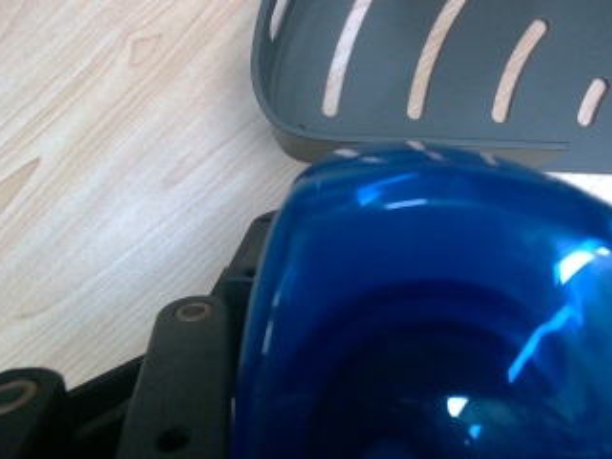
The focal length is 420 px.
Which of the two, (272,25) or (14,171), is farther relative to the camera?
(14,171)

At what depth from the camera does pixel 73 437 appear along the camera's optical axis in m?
0.063

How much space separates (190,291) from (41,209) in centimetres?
8.2

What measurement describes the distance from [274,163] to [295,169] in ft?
0.034

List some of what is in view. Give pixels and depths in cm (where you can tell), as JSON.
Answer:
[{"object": "bottle", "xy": [463, 316]}, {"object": "caddy wall", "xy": [312, 144], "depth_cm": 17.0}]

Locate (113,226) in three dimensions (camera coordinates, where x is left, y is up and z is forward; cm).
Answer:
(9.1, 0.1, 20.3)

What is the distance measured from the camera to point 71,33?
0.213 m

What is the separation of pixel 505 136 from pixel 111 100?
191 mm

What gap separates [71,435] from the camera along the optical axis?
2.49 inches

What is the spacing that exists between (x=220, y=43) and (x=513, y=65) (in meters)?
0.143

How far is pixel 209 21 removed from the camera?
208mm

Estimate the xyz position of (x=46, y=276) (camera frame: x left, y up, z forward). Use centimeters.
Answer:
(12.2, -2.2, 20.3)

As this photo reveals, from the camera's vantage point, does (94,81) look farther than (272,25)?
Yes

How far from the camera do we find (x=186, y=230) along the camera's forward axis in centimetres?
20.0

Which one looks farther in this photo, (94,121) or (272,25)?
(94,121)

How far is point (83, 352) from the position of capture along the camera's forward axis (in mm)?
199

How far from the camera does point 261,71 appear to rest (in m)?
0.169

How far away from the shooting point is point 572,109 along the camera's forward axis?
0.622ft
